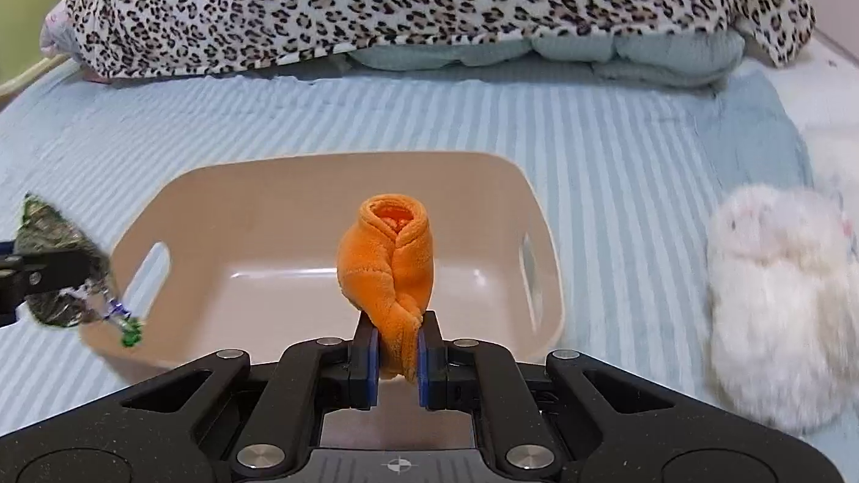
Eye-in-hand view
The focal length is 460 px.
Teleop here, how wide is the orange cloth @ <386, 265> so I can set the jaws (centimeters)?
2.6 cm
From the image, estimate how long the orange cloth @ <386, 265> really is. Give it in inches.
2.1 in
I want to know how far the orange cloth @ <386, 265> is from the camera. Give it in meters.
0.128 m
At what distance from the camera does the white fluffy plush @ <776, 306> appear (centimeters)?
22.6 cm
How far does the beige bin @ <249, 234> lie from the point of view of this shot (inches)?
15.6 in
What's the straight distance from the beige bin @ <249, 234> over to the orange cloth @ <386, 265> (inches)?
11.7 in
